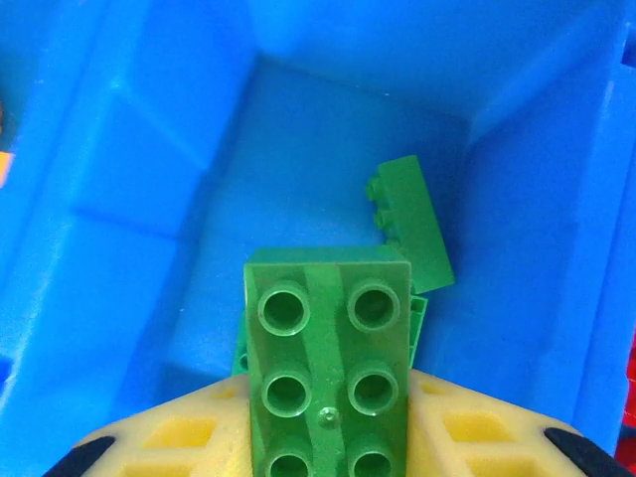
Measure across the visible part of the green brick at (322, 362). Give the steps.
True size ≈ 3.1 cm
Edges: (250, 364), (408, 361)
Size in pixels = sqrt((408 - 250)^2 + (364 - 361)^2) = 158 px
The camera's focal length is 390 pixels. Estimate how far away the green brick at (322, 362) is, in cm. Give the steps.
Distance = focal length * true size / size in pixels = 390 * 3.1 / 158 = 7.7 cm
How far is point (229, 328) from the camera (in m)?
0.207
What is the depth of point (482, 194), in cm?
17.4
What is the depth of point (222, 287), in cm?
20.9
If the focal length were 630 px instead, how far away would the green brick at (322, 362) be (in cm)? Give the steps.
Distance = focal length * true size / size in pixels = 630 * 3.1 / 158 = 12.4 cm
